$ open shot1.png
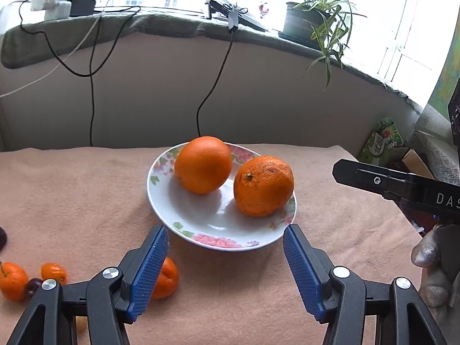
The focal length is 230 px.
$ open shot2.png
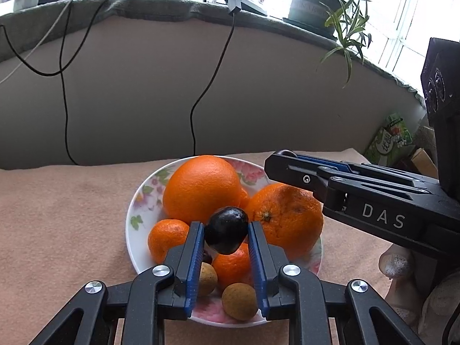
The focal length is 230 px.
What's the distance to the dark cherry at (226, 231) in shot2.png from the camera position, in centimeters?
11.4 cm

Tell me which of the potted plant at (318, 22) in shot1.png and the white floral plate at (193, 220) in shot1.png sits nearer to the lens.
the white floral plate

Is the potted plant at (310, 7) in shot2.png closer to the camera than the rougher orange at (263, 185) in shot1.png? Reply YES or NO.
NO

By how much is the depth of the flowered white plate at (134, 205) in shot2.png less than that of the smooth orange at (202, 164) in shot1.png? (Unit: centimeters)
6.4 cm

